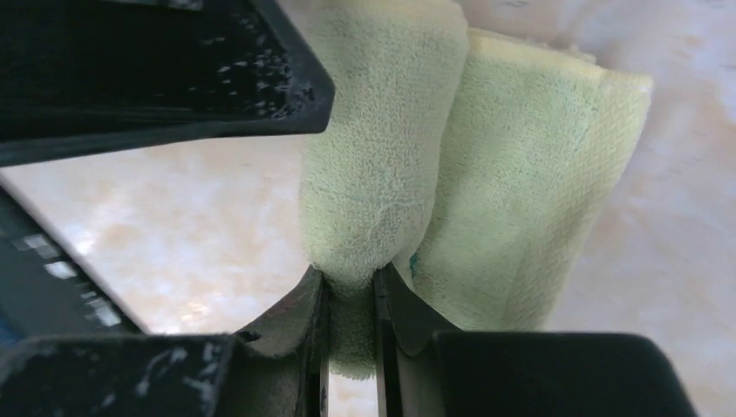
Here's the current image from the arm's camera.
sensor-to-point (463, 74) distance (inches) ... 5
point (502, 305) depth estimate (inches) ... 5
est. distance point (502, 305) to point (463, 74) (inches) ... 3
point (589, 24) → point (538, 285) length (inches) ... 4
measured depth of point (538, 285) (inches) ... 5
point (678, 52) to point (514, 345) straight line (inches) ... 6
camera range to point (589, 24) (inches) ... 5
